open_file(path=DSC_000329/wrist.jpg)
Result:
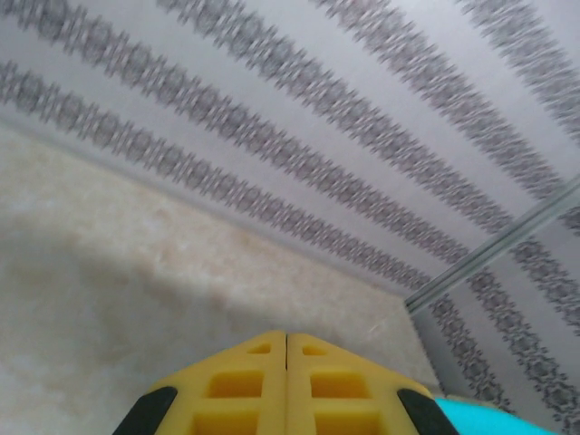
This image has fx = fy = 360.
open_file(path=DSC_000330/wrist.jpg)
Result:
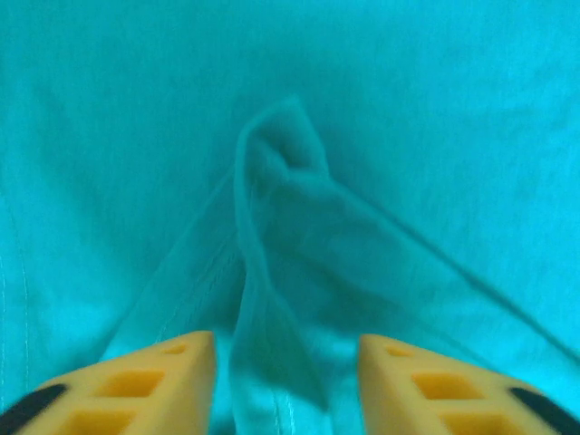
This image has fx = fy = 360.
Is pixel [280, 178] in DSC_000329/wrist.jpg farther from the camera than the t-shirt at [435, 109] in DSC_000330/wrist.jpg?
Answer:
Yes
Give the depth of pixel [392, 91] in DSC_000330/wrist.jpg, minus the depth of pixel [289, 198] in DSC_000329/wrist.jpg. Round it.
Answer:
-0.67 m
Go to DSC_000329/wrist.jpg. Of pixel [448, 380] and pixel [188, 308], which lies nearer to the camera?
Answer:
Pixel [188, 308]
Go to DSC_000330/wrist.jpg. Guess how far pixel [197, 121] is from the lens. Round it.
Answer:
0.11 m
